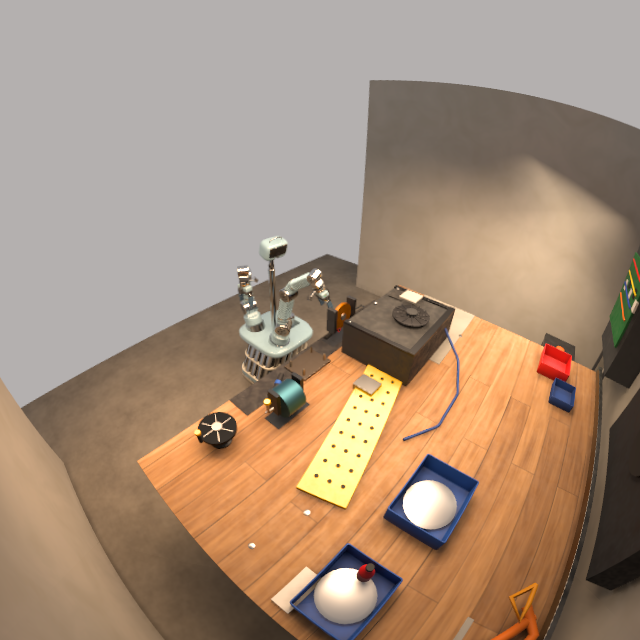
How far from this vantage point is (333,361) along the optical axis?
187.1 cm

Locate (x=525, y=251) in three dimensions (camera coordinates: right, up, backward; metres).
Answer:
(1.957, 0.652, -2.624)

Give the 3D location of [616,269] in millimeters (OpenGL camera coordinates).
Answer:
(2656, 452, -2031)

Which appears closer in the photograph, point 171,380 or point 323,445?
point 323,445

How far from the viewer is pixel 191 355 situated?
3042mm

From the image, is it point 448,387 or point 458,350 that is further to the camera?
point 458,350

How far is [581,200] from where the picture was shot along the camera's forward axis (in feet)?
6.719

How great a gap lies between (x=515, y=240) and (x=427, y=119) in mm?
1466

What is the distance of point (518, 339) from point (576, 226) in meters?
1.282

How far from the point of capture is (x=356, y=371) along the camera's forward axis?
1803 mm

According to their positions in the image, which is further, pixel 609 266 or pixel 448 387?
pixel 609 266

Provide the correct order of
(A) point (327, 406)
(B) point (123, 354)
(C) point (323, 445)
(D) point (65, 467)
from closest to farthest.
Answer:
(C) point (323, 445) → (A) point (327, 406) → (D) point (65, 467) → (B) point (123, 354)

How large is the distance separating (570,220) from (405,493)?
2.666 m

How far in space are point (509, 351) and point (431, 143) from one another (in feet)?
7.042

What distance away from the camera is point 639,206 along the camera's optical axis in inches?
65.62

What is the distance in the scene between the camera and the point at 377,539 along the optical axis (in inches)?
39.97

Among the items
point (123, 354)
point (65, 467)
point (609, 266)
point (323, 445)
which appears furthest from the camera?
point (123, 354)

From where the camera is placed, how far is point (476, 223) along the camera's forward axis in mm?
2858

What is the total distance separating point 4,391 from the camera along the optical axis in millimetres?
1299

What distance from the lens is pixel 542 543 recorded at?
2.935ft

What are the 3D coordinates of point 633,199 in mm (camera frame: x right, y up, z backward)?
(2637, 1014, -1686)

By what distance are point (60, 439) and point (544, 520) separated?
335.3 cm

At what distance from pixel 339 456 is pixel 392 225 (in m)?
2.858
